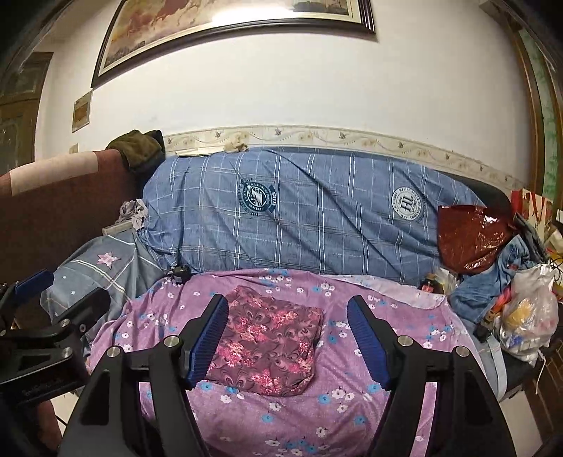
Operator: At what distance from the camera does the point at <326, 249> appear? Reply in plain English.
Robot: From where the picture was taken, the point at <326, 249> is about 0.712 m away.
Operator: What's the distance from my viewpoint to the point at <200, 375>? Reply in plain English.
Robot: The point at <200, 375> is at a depth of 0.071 m.
Operator: Estimate how far from the lens the point at <166, 94> is. Reply in plain English.
Robot: As far as I can tell, the point at <166, 94> is 0.847 m from the camera.
Operator: The point at <353, 394> — depth? Reply in plain English.
Robot: The depth of the point at <353, 394> is 0.330 m.
Operator: Find the depth of the point at <328, 184>. Reply in plain English.
Robot: In this image, the depth of the point at <328, 184> is roughly 0.708 m.
